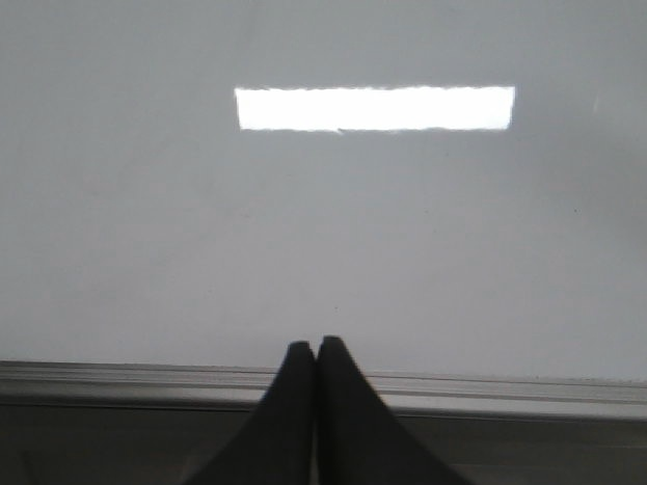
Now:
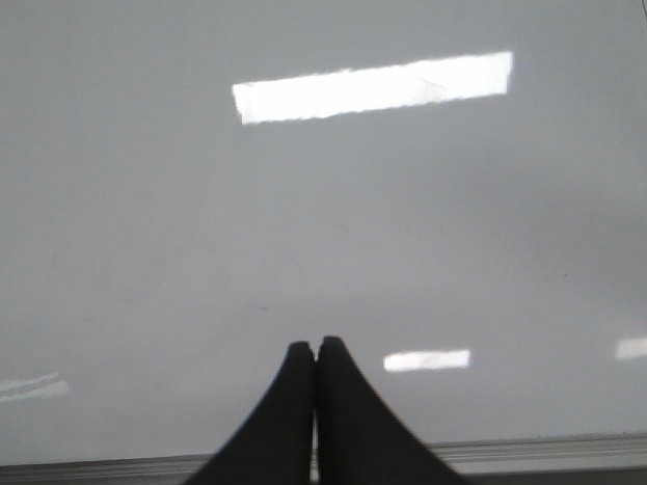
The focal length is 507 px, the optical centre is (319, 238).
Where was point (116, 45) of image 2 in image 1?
out of view
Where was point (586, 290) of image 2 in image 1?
[594, 233]
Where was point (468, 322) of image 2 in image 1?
[466, 254]
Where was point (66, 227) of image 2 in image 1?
[42, 113]
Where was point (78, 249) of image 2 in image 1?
[51, 136]
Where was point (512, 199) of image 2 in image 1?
[524, 134]
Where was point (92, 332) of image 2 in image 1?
[54, 225]
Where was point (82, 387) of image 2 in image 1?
[34, 282]
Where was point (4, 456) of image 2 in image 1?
out of view
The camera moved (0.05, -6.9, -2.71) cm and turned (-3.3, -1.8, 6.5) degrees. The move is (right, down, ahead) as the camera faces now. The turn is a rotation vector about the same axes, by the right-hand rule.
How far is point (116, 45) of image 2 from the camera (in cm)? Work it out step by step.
Same point in image 1: out of view, so can't triangulate
Depth by eye: about 36.1 cm
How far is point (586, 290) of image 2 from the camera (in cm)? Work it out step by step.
Same point in image 1: (594, 233)
Lens distortion: small
Corrected for the turn = (594, 233) rotated by (3.3, 1.8, -6.5) degrees = (612, 171)
Shift in y = 171 - 290 = -119 px
Pixels from centre = 171 - 238 = -67 px
Depth = (focal length * move down - pixels from centre * move ahead) / shift = (507 * (-6.9) - (-67) * (-2.71)) / (-119) = (-3498.3 - 181.57) / (-119) = -3679.87 / (-119) = 30.9 cm
